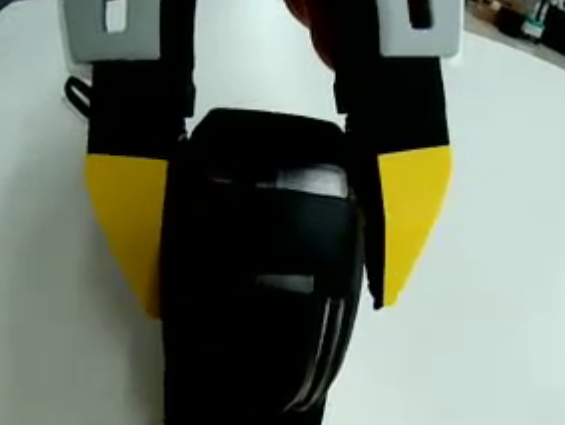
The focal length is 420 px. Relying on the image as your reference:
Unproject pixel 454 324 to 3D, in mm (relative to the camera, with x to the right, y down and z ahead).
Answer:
(77, 47, 173)

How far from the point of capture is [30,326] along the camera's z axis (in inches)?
5.47

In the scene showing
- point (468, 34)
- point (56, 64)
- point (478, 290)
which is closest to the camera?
point (478, 290)

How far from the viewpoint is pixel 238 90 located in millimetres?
282

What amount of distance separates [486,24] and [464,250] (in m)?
4.70

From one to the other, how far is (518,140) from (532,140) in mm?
23

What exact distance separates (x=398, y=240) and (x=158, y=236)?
62 mm

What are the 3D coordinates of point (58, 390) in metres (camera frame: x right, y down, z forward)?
(-0.078, 0.061, 0.124)

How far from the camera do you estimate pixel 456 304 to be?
18.2 centimetres

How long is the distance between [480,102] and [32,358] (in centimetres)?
38.5

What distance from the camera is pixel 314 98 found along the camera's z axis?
291 millimetres

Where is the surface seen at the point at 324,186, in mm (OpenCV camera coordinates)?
(9, -6, 93)

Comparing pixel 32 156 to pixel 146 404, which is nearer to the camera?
pixel 146 404

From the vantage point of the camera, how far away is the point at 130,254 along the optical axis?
10.3cm

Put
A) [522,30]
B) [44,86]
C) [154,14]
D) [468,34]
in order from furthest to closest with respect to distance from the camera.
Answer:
[522,30]
[468,34]
[44,86]
[154,14]

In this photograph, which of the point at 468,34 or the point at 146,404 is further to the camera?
the point at 468,34

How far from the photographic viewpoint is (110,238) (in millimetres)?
101

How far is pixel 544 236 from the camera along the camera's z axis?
233 millimetres

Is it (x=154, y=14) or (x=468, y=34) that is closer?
(x=154, y=14)

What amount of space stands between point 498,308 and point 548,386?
0.05 metres

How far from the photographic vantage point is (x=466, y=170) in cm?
26.2

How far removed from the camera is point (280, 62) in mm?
325
